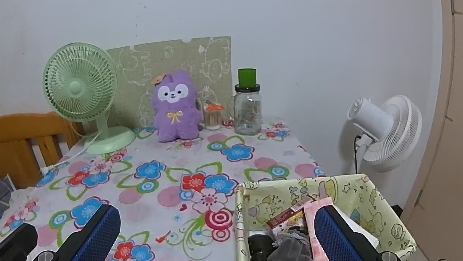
Operator: The plush located at (177, 115) or the green desk fan located at (79, 77): which one is nearer the camera?
Robot: the green desk fan
Operator: Tell me how far into the scene the grey cloth located at (291, 258) sits, measured from the camera. (Unit: metres)
Robot: 0.226m
Operator: Is the plush located at (177, 115) small enough across to fit a 0.06m opening?
Robot: nope
Operator: how far is the white fan located at (391, 127) from the grey cloth located at (291, 258) in real life
(Unit: metres)
Robot: 0.679m
